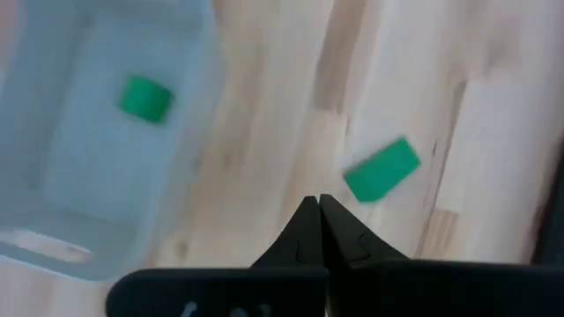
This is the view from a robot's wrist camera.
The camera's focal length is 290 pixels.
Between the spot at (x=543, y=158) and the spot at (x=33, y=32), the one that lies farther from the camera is the spot at (x=543, y=158).
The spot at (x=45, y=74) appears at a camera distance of 218 mm.
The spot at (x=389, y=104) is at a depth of 242 mm.
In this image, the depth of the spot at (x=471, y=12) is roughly 242 mm.
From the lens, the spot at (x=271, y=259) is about 61 mm away.
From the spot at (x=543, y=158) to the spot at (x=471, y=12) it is 139 mm.
